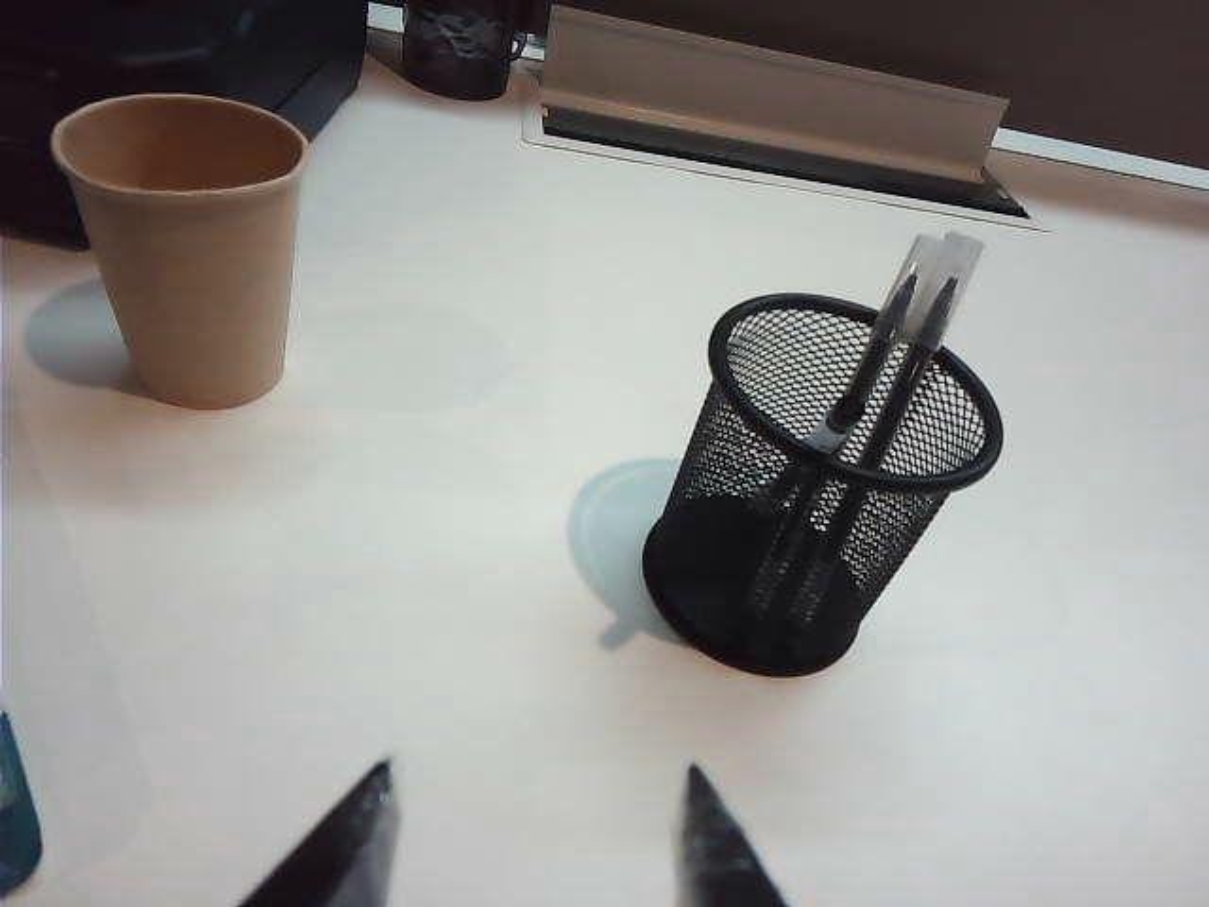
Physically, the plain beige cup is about 10.9 cm in length.
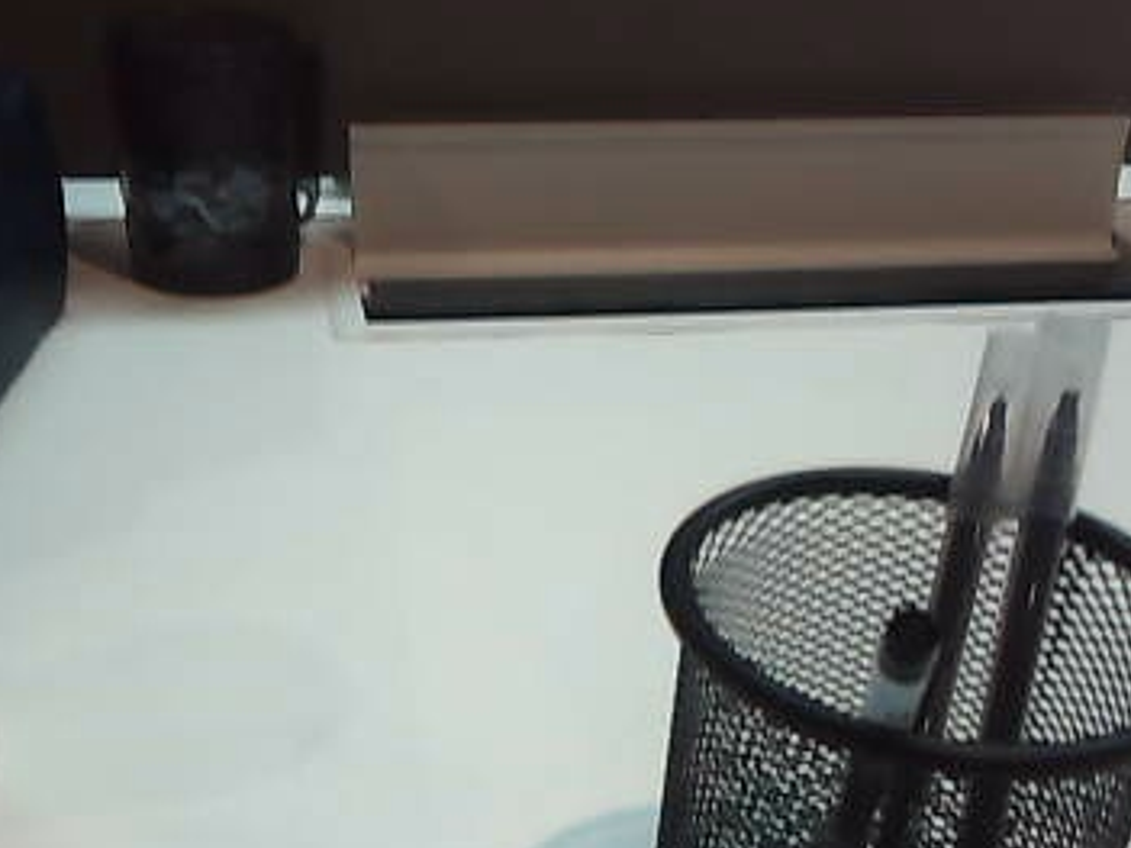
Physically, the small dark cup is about 11.9 cm in length.
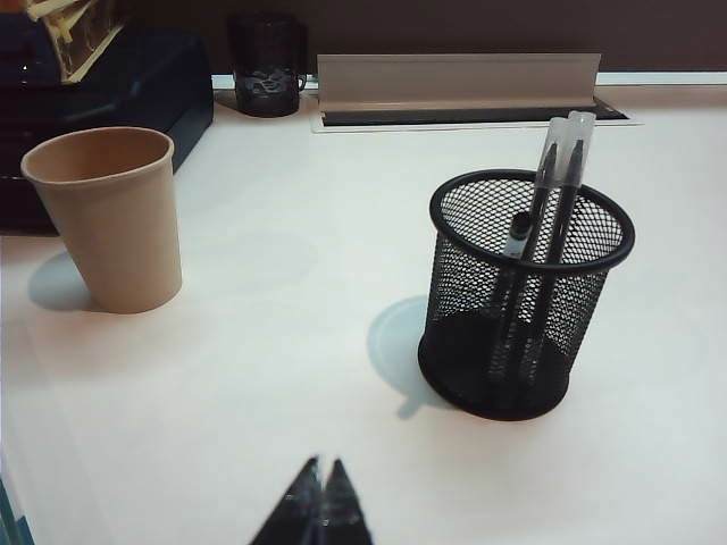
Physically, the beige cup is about 10.8 cm in length.
